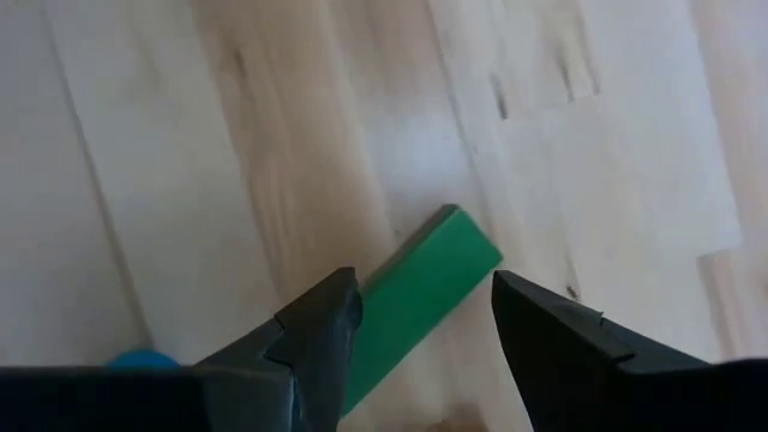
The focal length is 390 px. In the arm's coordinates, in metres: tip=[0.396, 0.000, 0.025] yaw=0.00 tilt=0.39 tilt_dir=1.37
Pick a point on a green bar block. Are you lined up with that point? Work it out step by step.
Green bar block: pixel (433, 274)
Going straight down, the gripper lands at: (422, 277)
Gap right in the picture ~ 0.003 m
Gap up in the picture ~ 0.001 m
Picture right, in the arm's axes = (cos(yaw), sin(yaw)) = (cos(0.00), sin(0.00)) = (1.000, 0.000)
Picture up, in the arm's axes = (-sin(yaw), cos(yaw)) = (0.000, 1.000)
Move = gap right * picture right + gap up * picture up = 0.003 * (1.000, 0.000) + 0.001 * (0.000, 1.000) = (0.003, 0.001) m
Target = tip + move = (0.396, 0.000) + (0.003, 0.001) = (0.399, 0.001) m
Distance to move = sqrt(0.003**2 + 0.001**2) = 0.003 m
Lined up (within 0.02 m)? 0.003 < 0.02, so yes
